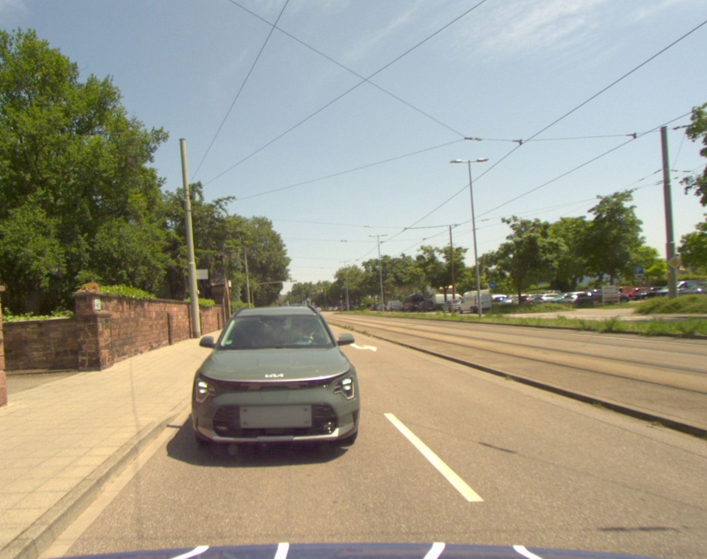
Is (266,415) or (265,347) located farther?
(265,347)

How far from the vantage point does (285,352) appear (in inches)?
255

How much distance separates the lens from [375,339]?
22.2m

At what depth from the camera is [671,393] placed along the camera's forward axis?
7.99m

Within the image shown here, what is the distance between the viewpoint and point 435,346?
55.0 ft

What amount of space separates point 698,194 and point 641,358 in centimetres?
1578

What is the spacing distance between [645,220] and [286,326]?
43.5 m

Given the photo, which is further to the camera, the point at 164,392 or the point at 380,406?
the point at 164,392

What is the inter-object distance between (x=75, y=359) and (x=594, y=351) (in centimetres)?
1388

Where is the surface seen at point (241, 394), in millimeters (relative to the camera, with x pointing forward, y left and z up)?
(4213, 1091, -1097)

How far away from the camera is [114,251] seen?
90.9 ft

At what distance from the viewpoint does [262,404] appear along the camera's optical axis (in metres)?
4.20

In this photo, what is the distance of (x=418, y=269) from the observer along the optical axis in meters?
67.2

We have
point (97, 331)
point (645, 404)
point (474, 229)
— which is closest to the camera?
point (645, 404)

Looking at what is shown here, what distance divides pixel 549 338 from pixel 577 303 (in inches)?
1337

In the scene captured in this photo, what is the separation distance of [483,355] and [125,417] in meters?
10.1

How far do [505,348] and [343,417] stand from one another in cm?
1160

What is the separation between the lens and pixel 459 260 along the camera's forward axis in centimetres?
6350

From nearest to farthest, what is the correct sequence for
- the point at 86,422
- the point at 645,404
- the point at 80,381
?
the point at 86,422
the point at 645,404
the point at 80,381

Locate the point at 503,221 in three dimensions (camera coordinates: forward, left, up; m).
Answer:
(48.95, -14.20, 5.51)

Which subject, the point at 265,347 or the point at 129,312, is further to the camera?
the point at 129,312

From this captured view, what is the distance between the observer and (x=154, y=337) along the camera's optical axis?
54.0 feet

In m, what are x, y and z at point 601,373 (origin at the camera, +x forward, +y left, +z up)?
(9.97, -4.84, -1.93)
